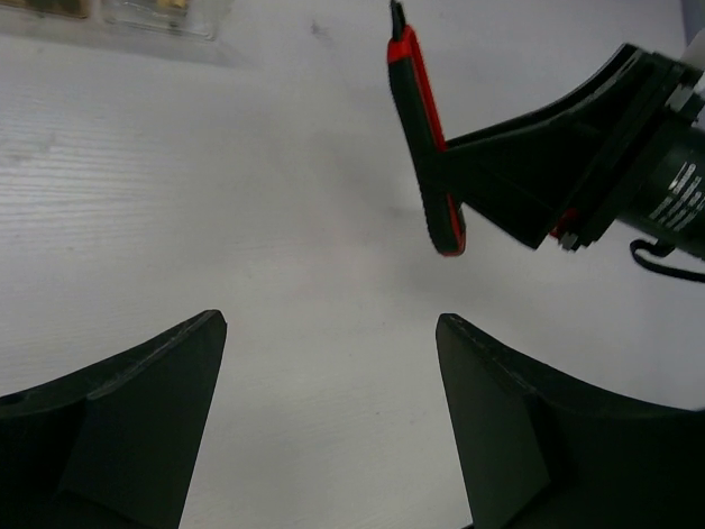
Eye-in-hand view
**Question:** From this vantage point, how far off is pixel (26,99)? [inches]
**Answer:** approximately 10.2 inches

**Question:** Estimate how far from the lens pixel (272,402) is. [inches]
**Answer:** approximately 12.4 inches

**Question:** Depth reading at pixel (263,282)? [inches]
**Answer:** approximately 12.5 inches

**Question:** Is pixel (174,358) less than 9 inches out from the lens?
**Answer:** yes

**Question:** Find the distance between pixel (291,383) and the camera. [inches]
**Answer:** approximately 12.7 inches

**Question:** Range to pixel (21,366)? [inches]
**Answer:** approximately 9.7 inches

